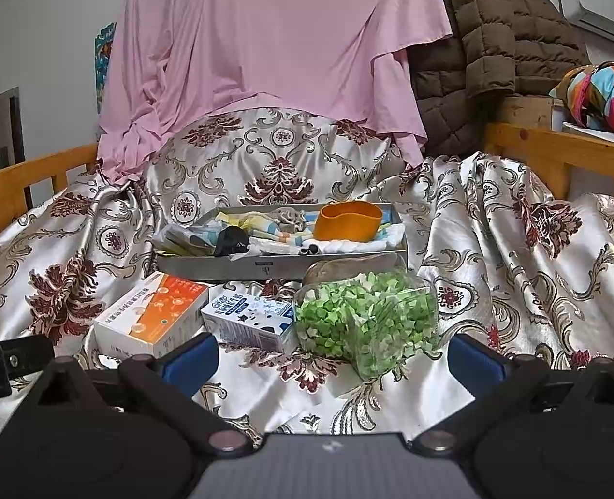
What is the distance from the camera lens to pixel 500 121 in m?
0.738

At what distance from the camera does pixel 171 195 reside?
713mm

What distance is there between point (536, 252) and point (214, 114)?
87.4 cm

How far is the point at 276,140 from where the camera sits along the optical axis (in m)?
0.819

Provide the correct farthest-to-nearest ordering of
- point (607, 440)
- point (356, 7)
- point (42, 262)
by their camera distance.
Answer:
point (356, 7), point (42, 262), point (607, 440)

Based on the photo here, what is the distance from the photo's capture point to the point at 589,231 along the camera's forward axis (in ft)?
1.016

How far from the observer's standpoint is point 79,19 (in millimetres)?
1039

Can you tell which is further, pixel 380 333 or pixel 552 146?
pixel 552 146

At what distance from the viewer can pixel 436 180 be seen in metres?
0.730

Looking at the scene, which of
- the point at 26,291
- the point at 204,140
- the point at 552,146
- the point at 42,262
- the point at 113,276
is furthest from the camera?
the point at 204,140

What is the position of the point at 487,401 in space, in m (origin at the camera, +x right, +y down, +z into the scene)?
(0.038, 0.033, 0.065)

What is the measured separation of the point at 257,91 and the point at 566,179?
92.8cm

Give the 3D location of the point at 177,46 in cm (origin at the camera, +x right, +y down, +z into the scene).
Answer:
(-47.2, -71.6, 107.2)

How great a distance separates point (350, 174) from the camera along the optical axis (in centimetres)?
77.3

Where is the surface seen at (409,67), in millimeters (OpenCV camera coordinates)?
(280, -512, 884)

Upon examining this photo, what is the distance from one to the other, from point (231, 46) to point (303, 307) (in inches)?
41.84

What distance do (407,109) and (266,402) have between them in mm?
817

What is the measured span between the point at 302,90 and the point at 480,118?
0.591 metres

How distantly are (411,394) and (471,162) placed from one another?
22.70 inches

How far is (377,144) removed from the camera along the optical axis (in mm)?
834

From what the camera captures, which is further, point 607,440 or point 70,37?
point 70,37

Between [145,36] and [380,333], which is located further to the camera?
[145,36]

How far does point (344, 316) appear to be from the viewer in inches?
12.78
